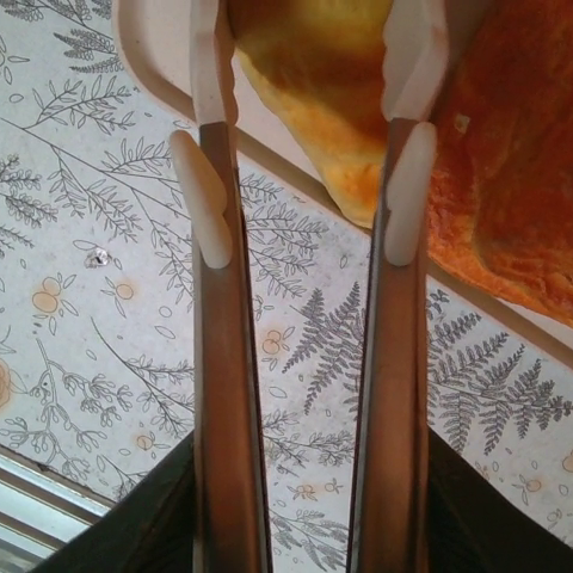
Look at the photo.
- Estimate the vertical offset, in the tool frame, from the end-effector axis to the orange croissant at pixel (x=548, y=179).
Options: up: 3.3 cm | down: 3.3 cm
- up: 3.3 cm
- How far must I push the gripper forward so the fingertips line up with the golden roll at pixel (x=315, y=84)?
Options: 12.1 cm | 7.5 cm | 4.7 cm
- 7.5 cm
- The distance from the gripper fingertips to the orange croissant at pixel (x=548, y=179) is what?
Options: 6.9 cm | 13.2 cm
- 13.2 cm
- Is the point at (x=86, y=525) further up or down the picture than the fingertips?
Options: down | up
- down
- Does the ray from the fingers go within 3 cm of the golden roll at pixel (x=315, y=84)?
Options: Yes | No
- No
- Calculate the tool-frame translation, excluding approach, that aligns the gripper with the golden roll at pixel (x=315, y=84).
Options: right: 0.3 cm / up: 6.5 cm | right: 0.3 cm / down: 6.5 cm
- right: 0.3 cm / up: 6.5 cm
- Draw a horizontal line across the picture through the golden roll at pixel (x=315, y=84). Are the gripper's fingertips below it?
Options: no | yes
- yes
